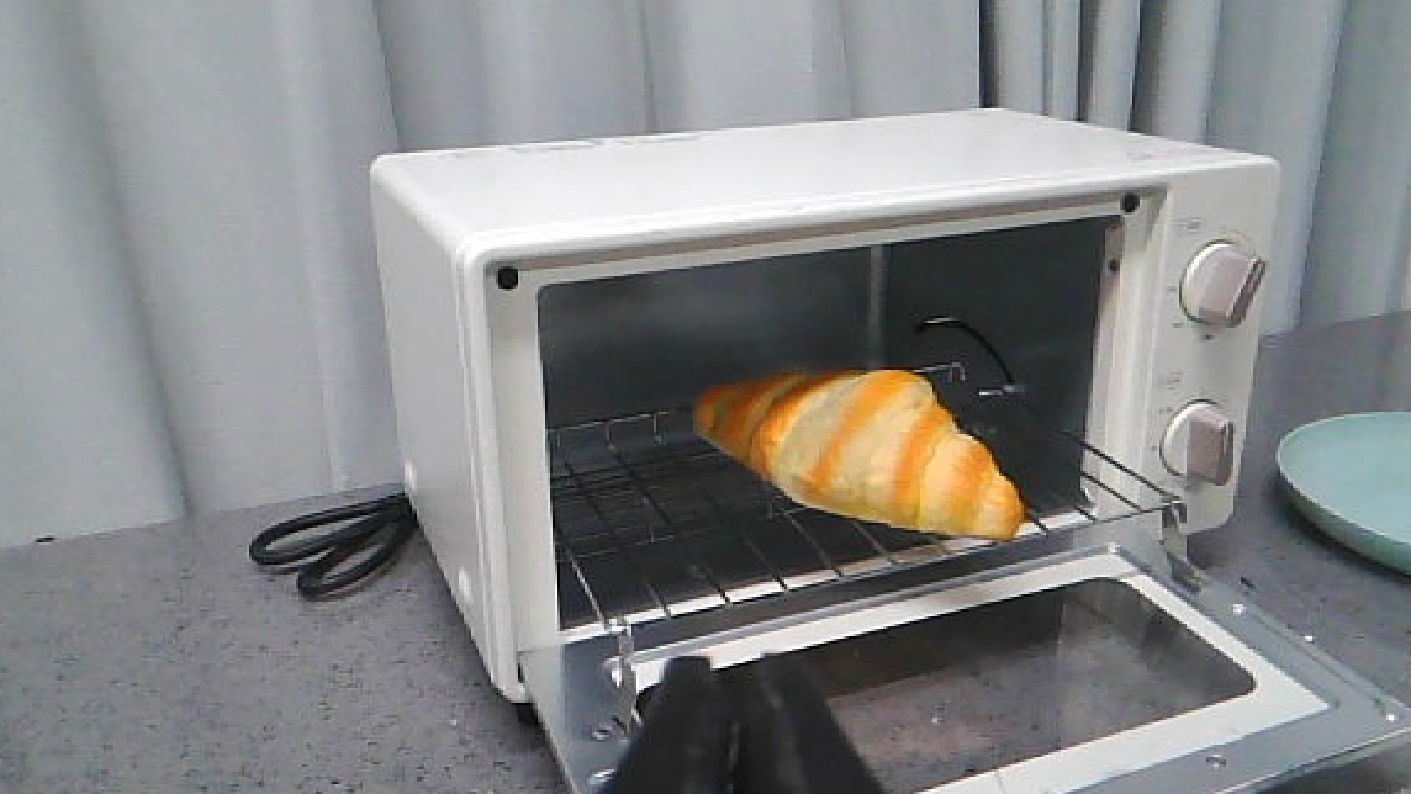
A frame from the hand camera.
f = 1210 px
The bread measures 6 centimeters across.
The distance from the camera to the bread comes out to 47 centimeters.
